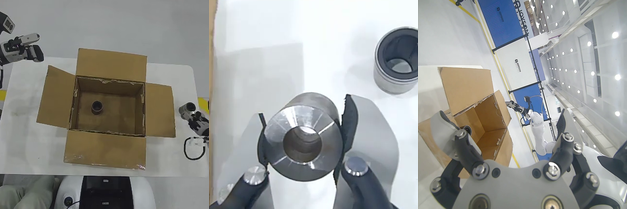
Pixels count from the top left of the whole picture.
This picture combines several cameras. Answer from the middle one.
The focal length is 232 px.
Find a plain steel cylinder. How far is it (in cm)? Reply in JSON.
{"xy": [305, 155], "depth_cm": 10.7}
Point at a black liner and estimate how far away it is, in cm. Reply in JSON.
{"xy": [405, 60], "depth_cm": 25.8}
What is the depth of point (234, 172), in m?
0.094
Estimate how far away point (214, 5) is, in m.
0.154
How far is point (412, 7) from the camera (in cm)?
26.9
